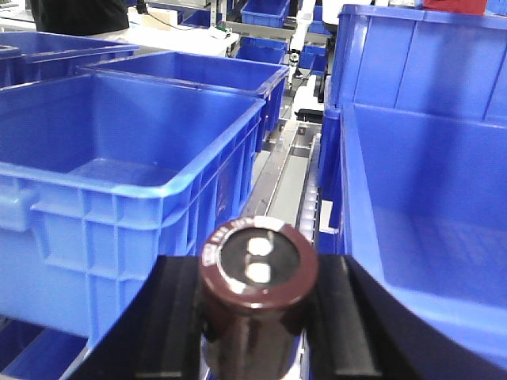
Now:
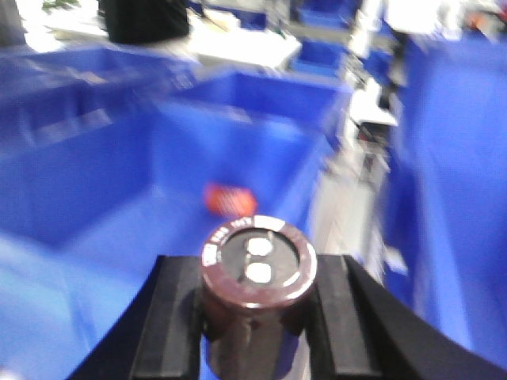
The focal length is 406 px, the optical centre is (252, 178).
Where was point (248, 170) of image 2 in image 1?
[190, 132]
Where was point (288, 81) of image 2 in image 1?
[230, 59]
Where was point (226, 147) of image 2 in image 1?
[168, 110]
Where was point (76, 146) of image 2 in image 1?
[15, 102]
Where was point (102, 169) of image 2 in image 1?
[43, 129]
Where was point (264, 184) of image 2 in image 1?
[206, 145]
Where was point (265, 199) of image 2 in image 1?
hidden
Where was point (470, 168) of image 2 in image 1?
[386, 115]
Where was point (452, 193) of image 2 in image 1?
[373, 139]
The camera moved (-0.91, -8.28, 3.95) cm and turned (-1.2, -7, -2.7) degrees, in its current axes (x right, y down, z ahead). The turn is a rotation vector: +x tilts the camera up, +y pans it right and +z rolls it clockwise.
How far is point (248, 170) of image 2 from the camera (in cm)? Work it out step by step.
Same point in image 1: (190, 132)
Lens distortion: small
Corrected for the turn = (190, 132) rotated by (1.2, 7, 2.7) degrees = (242, 122)
Parallax in y = 122 - 170 = -48 px
Pixels from centre = 122 - 178 = -56 px
Depth = (focal length * move down - pixels from centre * move ahead) / parallax = (406 * (-8.28) - (-56) * 3.95) / (-48) = (-3361.68 - (-221.2)) / (-48) = -3140.48 / (-48) = 65.4 cm
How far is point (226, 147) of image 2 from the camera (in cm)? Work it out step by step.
Same point in image 1: (168, 110)
Lens distortion: small
Corrected for the turn = (168, 110) rotated by (1.2, 7, 2.7) degrees = (222, 100)
Parallax in y = 100 - 147 = -47 px
Pixels from centre = 100 - 178 = -78 px
Depth = (focal length * move down - pixels from centre * move ahead) / parallax = (406 * (-8.28) - (-78) * 3.95) / (-47) = (-3361.68 - (-308.1)) / (-47) = -3053.58 / (-47) = 65.0 cm
